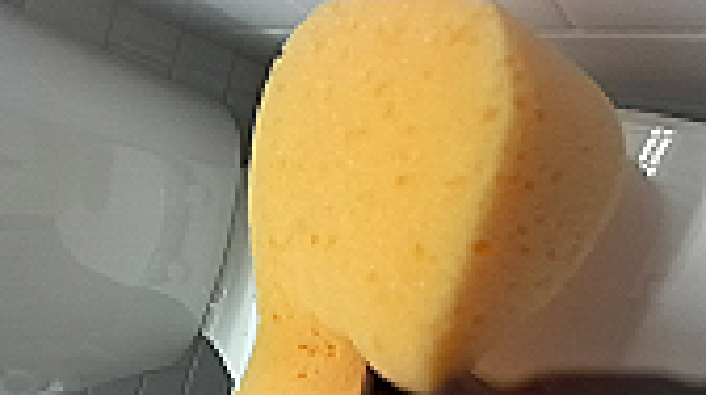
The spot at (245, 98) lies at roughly 56.4 cm from the camera.
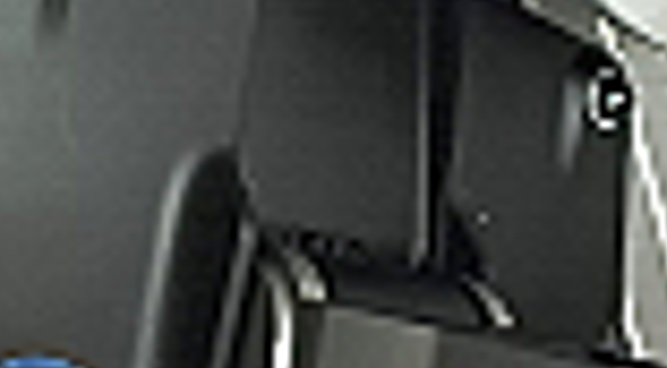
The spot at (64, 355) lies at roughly 43.2 cm from the camera.
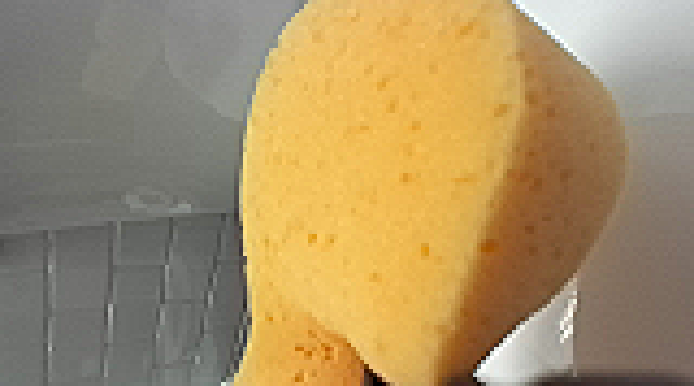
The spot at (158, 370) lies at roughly 72.4 cm from the camera.
